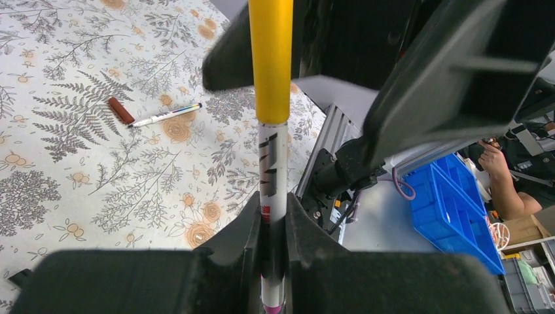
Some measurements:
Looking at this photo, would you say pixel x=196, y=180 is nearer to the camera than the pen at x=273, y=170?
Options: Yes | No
No

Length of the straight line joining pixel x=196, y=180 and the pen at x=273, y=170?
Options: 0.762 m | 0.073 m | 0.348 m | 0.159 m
0.348 m

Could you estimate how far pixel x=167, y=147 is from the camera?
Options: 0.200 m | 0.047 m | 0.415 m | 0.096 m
0.415 m

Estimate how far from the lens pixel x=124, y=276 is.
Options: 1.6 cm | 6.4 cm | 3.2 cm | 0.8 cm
3.2 cm

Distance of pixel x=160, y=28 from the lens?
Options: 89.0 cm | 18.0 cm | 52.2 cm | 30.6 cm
52.2 cm

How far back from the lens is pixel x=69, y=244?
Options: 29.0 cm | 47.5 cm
29.0 cm

